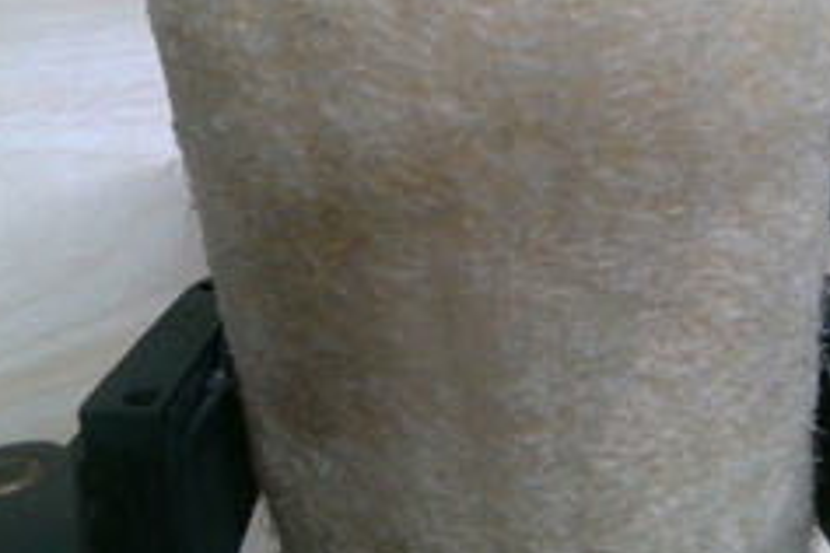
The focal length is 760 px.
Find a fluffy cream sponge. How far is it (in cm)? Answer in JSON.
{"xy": [502, 47], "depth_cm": 5.0}
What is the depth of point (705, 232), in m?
0.058
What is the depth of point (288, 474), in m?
0.070
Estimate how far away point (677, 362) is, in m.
0.060
